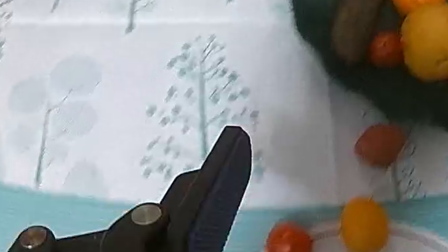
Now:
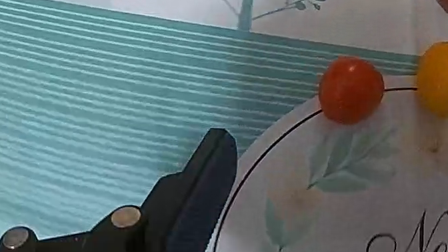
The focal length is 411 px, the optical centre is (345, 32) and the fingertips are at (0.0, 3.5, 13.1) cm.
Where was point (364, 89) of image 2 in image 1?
[299, 242]
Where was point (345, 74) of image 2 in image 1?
[283, 235]
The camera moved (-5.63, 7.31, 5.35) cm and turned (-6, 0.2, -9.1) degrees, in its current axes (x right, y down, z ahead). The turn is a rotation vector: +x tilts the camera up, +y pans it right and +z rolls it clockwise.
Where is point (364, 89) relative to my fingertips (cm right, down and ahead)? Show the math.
Match in image 1: (299, 242)
Lens distortion: too large to triangulate
Depth by eye ≈ 17.5 cm
Right of the camera = (x − centre x) × depth / focal length = (364 − 345) × 17.5 / 411 = 0.8 cm
Down from the camera = (y − centre y) × depth / focal length = (89 − 32) × 17.5 / 411 = 2.4 cm
Offset = (right, down, depth) − fingertips = (0.8, 2.4, 17.5) − (0.0, 3.5, 13.1) = (0.8, -1.1, 4.4) cm
Between the fingers? no
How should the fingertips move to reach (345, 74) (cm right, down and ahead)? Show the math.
Match in image 1: (283, 235)
Lens distortion: too large to triangulate
Depth by eye ≈ 17.5 cm
Right of the camera = (x − centre x) × depth / focal length = (345 − 345) × 17.5 / 411 = 0.0 cm
Down from the camera = (y − centre y) × depth / focal length = (74 − 32) × 17.5 / 411 = 1.8 cm
Offset = (right, down, depth) − fingertips = (0.0, 1.8, 17.5) − (0.0, 3.5, 13.1) = (0.0, -1.7, 4.4) cm
Between the fingers? no
